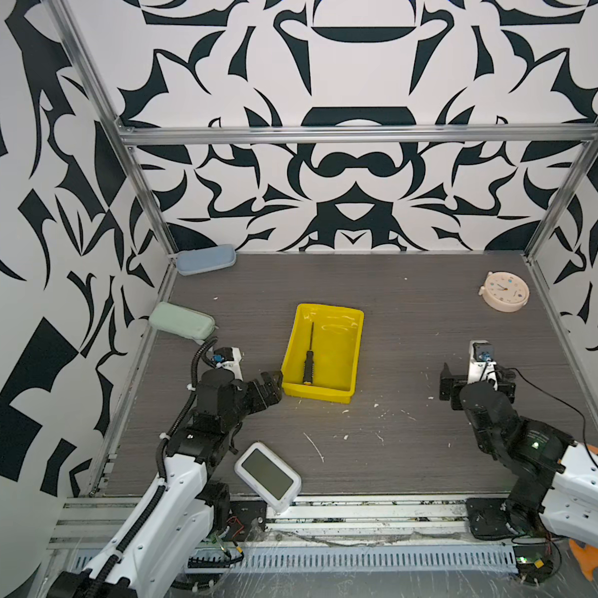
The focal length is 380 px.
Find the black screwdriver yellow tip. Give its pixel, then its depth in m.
(309, 367), 0.945 m
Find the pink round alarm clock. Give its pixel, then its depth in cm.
(504, 292), 110.1 cm
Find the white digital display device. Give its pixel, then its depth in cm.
(261, 467), 78.1 cm
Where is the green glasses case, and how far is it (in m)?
(186, 321), 1.039 m
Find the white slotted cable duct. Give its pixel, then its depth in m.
(303, 559), 0.713 m
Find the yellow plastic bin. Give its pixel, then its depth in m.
(337, 337), 1.039 m
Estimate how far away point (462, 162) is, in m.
1.045
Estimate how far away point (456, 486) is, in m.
0.798
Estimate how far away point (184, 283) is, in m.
1.189
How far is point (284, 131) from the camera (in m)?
0.973
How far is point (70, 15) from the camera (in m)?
0.763
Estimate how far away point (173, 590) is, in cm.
68.0
